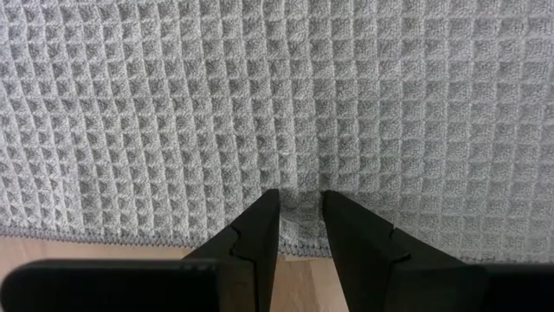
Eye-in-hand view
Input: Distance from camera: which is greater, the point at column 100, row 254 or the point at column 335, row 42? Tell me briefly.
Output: My answer is the point at column 100, row 254.
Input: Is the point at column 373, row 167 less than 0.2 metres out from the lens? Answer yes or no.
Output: Yes
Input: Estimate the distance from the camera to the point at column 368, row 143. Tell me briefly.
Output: The depth is 0.090 metres.
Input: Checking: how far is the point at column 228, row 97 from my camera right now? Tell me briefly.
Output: Around 0.091 metres.
